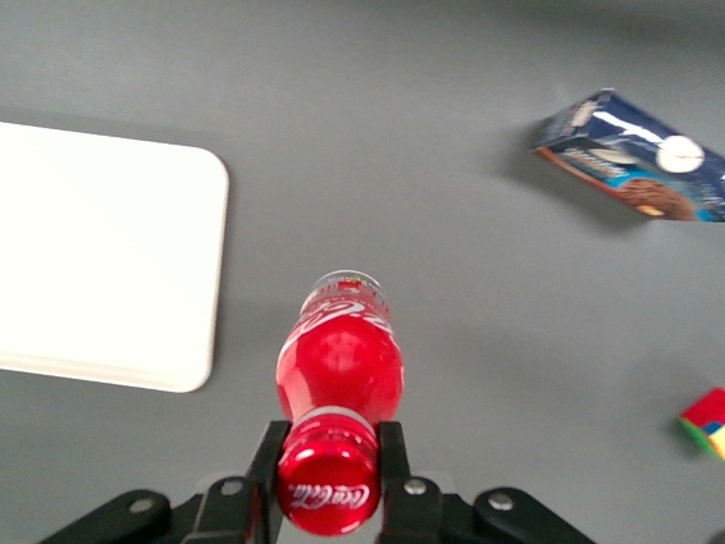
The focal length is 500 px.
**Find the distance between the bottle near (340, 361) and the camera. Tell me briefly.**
17.4 centimeters.

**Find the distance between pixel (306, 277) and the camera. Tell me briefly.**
53.6 centimeters.

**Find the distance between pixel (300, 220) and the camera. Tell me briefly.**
52.9 centimeters.

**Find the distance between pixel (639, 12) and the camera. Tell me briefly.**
50.5 centimeters.

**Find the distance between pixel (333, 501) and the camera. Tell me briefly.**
12.4 centimeters.

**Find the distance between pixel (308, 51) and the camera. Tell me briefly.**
50.8 centimeters.

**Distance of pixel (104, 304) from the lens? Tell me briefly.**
Roughly 53.6 centimeters.

